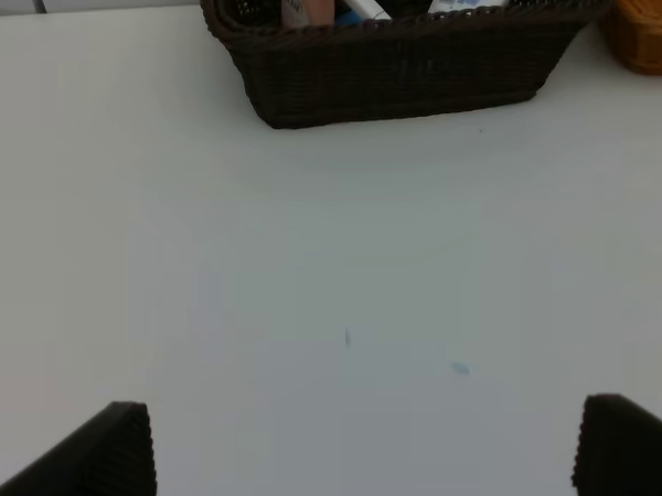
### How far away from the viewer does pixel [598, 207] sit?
45.6 centimeters

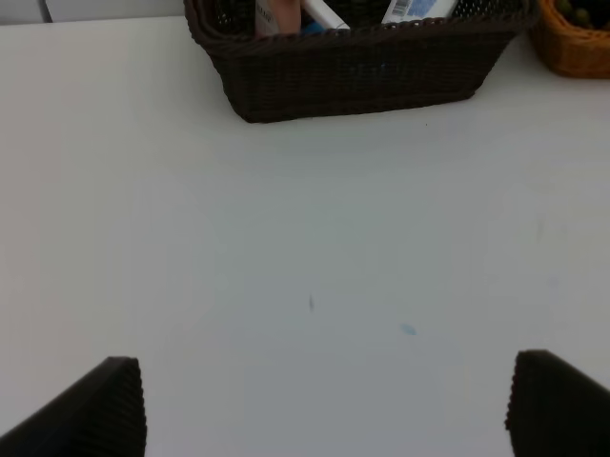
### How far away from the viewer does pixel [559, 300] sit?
43.6 centimeters

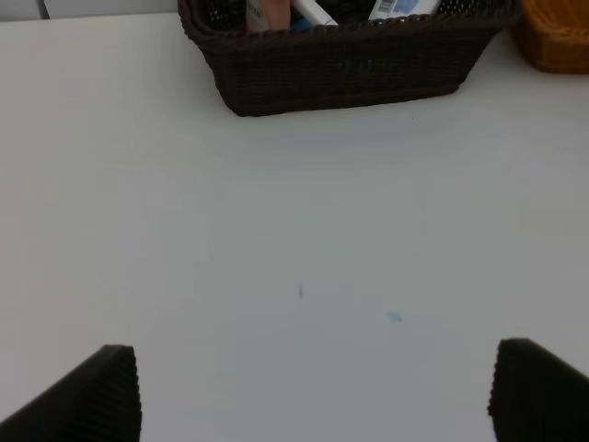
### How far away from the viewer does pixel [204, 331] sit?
36.8 centimeters

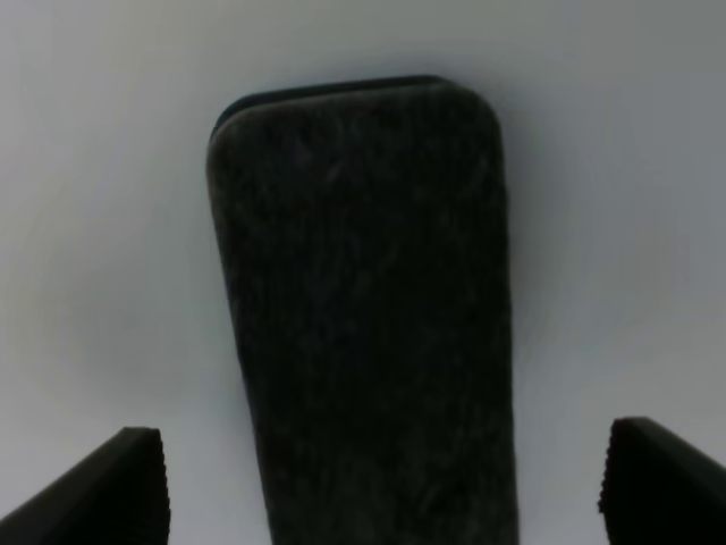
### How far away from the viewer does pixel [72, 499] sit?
9.4 centimeters

